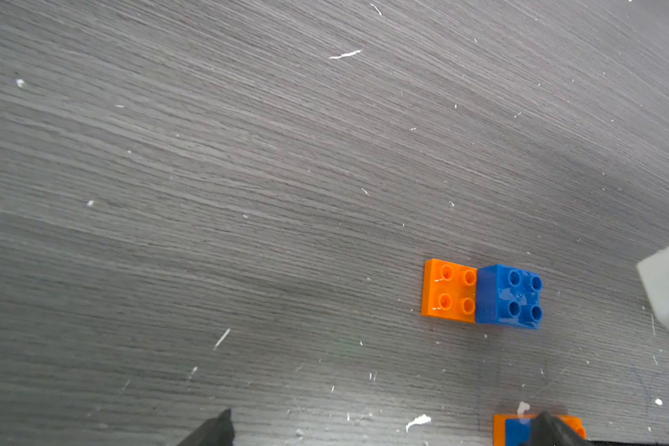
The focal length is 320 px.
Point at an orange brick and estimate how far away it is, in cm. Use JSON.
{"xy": [449, 284], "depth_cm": 19.6}
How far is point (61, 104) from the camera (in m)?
0.15
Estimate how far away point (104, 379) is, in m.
0.14
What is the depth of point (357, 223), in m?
0.19
